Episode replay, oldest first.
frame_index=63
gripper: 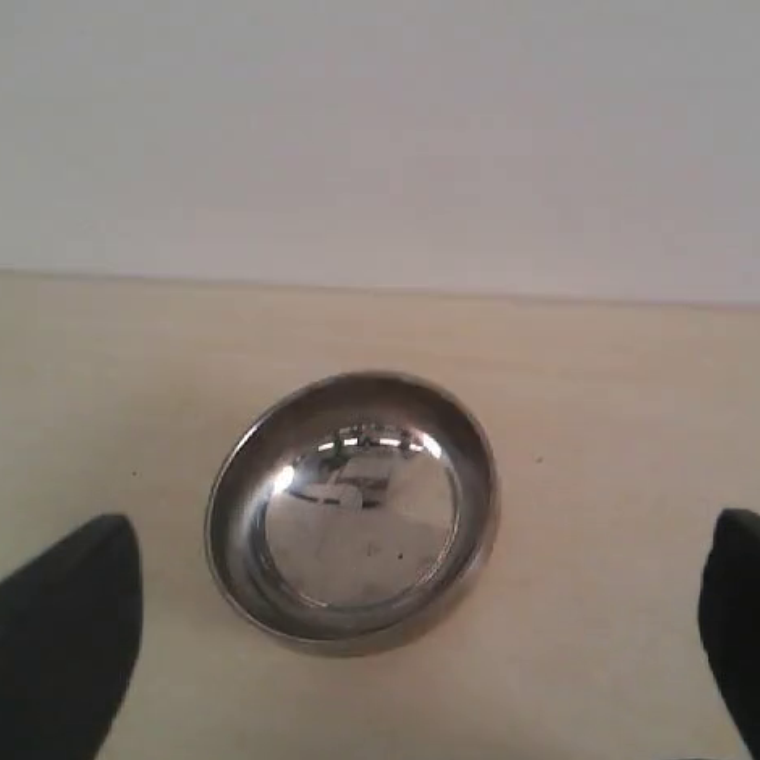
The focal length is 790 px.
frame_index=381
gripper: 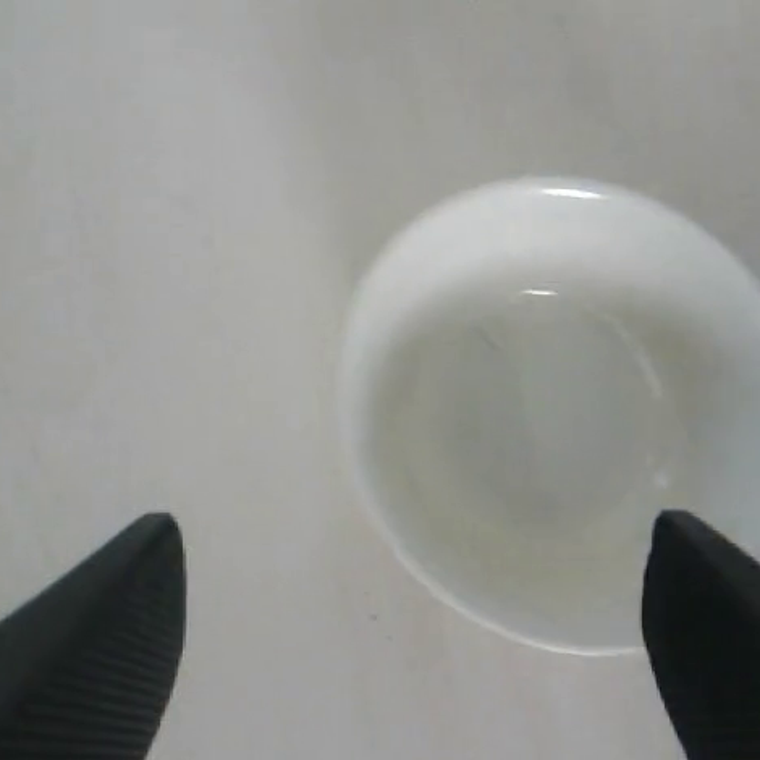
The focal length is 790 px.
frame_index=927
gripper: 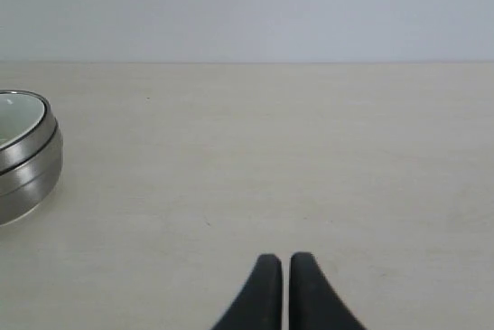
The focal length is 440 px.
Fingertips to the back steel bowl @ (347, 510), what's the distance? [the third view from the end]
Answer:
12.6 inches
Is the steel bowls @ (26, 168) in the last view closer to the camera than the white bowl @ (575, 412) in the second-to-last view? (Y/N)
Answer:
N
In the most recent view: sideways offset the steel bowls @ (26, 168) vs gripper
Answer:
8.2 inches left
